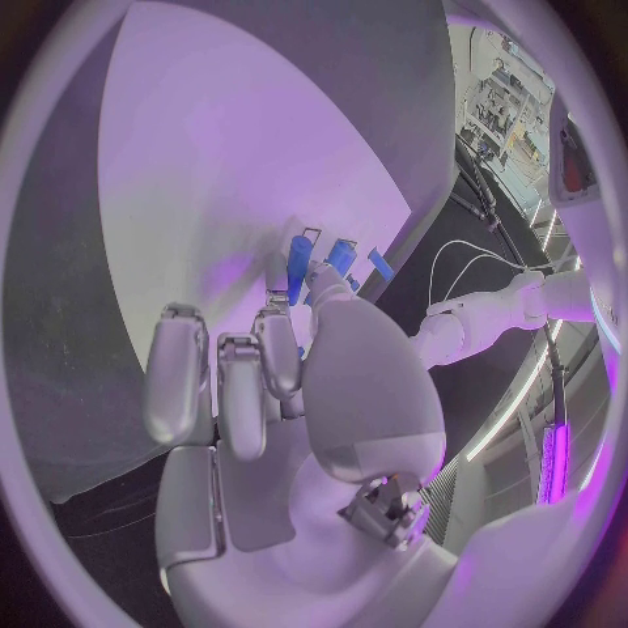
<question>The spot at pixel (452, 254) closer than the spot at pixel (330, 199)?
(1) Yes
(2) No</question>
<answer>2</answer>
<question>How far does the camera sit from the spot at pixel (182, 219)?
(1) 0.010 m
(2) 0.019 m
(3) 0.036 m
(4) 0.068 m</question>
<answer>4</answer>
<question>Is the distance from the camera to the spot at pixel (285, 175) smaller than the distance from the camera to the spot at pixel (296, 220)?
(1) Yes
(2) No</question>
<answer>1</answer>
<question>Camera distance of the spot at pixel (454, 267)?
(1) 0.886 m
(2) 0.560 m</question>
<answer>2</answer>
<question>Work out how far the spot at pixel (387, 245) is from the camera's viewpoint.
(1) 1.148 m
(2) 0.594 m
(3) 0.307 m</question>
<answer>3</answer>
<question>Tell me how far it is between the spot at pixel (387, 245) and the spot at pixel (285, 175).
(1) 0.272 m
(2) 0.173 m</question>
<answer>1</answer>
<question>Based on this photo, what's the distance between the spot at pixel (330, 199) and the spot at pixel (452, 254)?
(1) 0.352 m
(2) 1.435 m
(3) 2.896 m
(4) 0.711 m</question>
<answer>4</answer>
